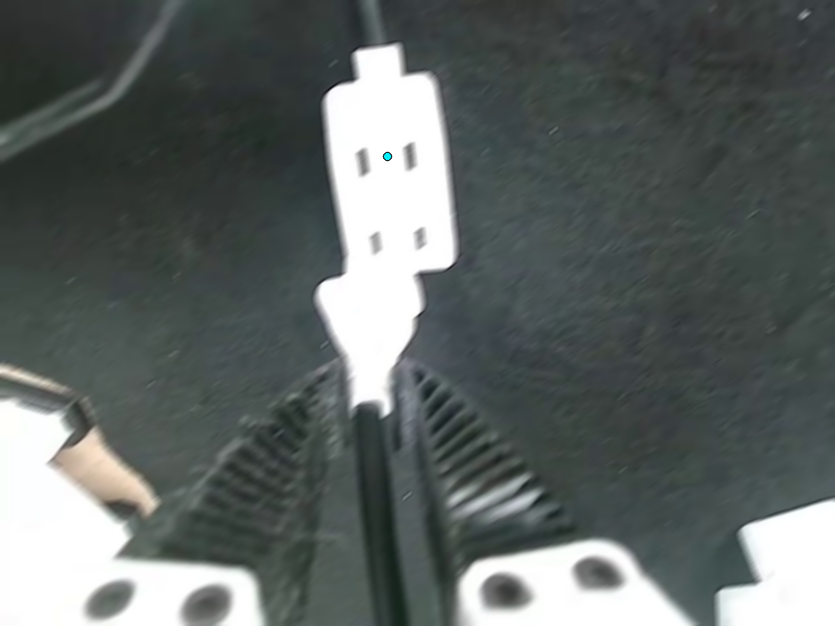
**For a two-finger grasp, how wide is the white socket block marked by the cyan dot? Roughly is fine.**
3 centimetres

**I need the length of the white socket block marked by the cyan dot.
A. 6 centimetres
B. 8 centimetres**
A

